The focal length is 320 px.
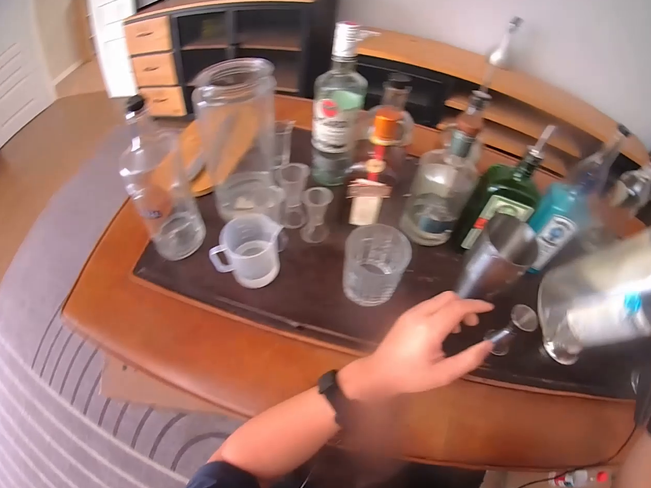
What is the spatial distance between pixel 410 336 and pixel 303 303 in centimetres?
20.8

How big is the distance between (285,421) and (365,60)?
1339 mm

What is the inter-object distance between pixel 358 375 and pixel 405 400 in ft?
0.468

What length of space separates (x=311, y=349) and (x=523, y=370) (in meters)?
0.316

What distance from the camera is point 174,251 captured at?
489 mm

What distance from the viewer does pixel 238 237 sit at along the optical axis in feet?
1.532

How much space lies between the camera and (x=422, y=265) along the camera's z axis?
20.14 inches

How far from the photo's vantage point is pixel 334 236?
53.1 cm

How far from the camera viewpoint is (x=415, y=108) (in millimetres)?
1338

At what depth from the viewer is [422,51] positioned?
4.183 feet

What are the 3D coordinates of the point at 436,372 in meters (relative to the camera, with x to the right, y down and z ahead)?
(0.105, 0.124, 0.275)

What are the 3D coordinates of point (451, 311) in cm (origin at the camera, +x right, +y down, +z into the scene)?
(12.0, 6.4, 28.4)

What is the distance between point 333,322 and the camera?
44.1cm

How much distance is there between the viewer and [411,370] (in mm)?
276

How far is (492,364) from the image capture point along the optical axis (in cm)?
38.5

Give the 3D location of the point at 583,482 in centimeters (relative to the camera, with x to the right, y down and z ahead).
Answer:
(70.9, 67.8, 48.0)
